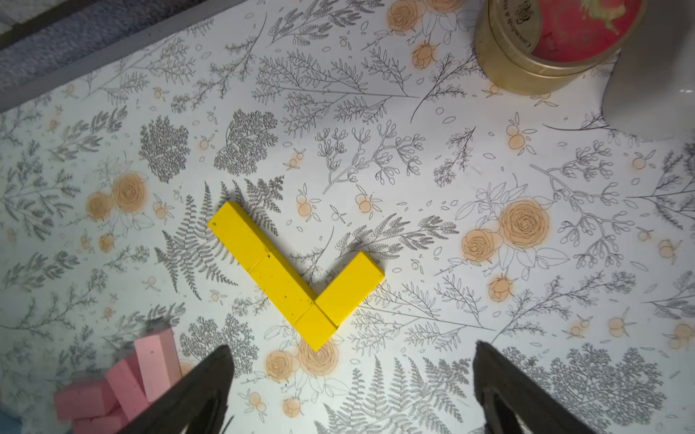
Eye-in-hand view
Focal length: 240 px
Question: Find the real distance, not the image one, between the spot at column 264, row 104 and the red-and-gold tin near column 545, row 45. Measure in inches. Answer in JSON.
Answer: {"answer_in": 9.1}

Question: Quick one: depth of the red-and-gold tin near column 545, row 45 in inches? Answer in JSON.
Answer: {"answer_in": 6.7}

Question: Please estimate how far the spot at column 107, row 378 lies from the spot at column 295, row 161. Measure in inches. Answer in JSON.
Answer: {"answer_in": 11.2}

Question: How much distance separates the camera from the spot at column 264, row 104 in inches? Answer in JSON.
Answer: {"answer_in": 9.4}

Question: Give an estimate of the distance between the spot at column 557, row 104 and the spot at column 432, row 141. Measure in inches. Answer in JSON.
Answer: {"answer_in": 4.1}

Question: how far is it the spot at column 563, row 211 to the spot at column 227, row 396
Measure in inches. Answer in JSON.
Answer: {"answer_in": 10.3}

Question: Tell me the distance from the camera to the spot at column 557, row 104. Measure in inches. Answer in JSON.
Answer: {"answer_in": 8.1}

